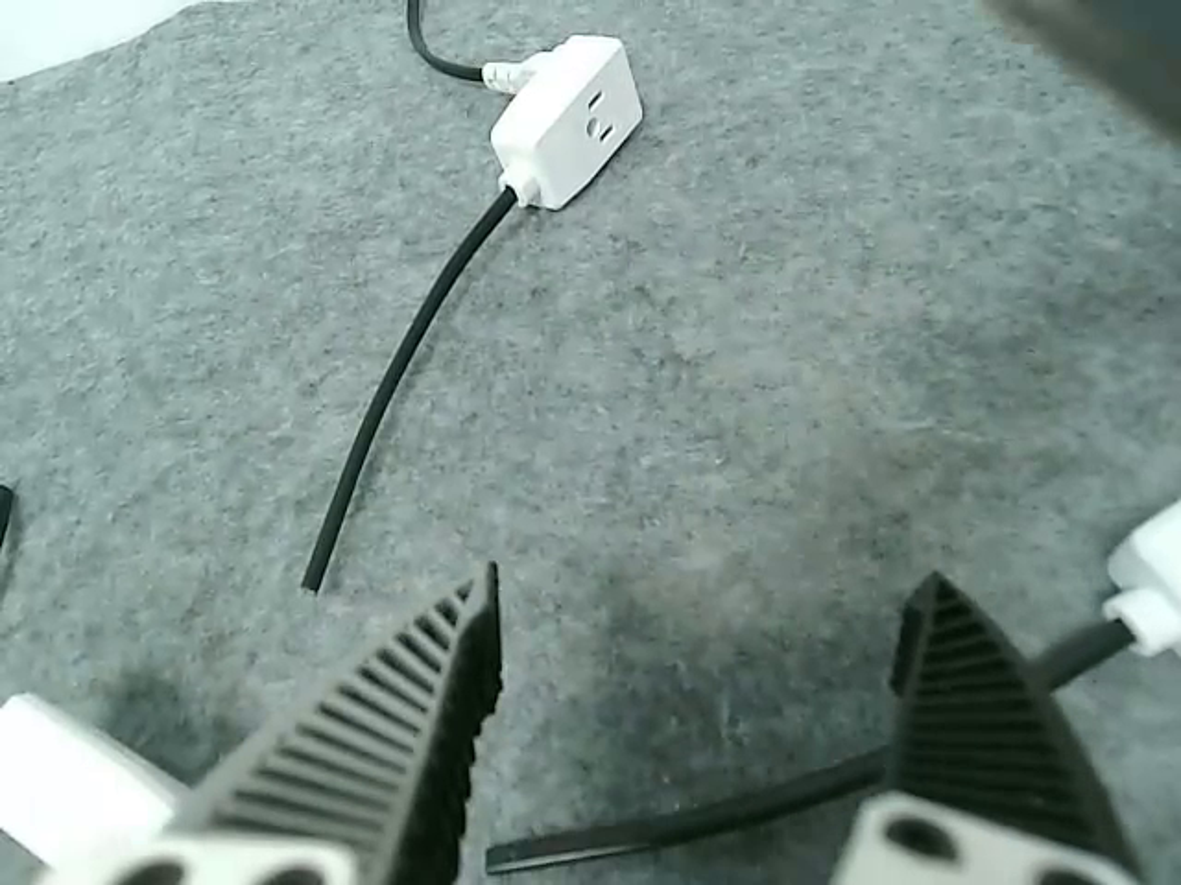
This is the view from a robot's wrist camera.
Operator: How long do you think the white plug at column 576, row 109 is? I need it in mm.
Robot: 56 millimetres
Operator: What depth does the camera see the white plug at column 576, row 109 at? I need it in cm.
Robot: 25.3 centimetres
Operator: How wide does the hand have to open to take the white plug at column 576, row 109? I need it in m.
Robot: 0.034 metres
